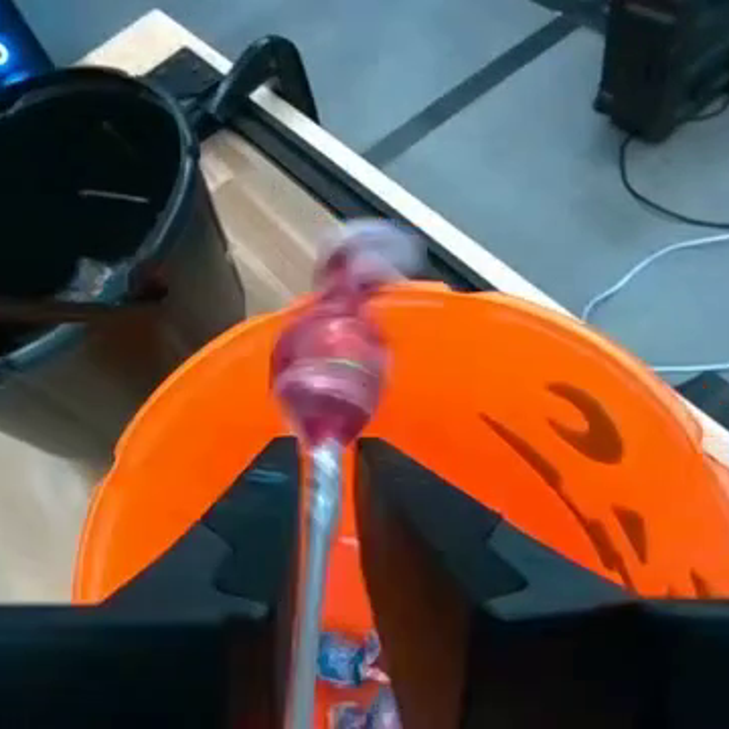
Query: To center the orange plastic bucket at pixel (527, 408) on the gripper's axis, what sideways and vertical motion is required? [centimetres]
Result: right: 7.7cm, then down: 4.2cm
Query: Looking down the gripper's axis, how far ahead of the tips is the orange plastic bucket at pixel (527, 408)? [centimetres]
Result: 11.5cm
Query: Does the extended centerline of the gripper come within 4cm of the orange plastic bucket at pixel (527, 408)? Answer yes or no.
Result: no
